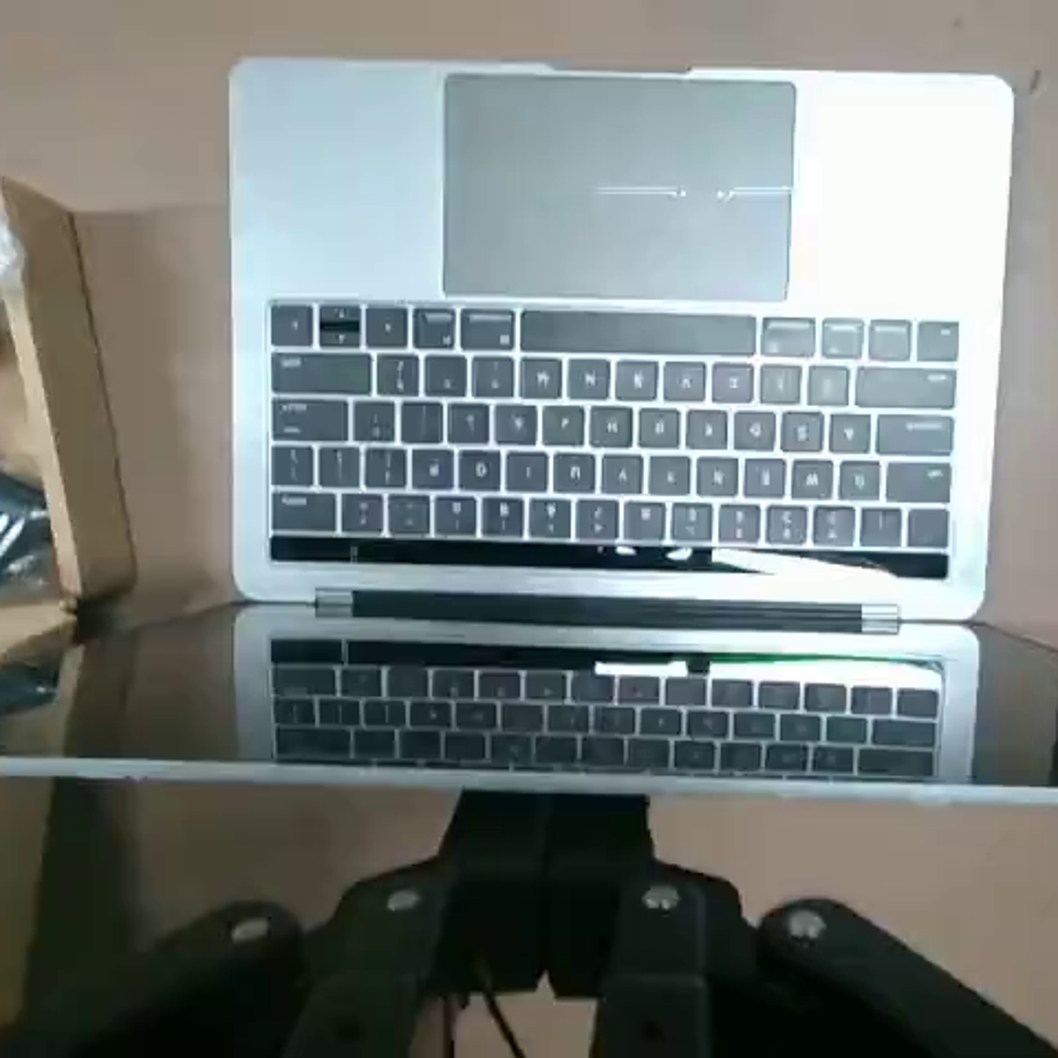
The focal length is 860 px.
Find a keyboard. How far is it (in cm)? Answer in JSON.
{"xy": [446, 424], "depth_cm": 34.1}
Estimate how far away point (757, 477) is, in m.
0.340
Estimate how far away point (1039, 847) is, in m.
0.357
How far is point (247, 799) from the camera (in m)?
0.359
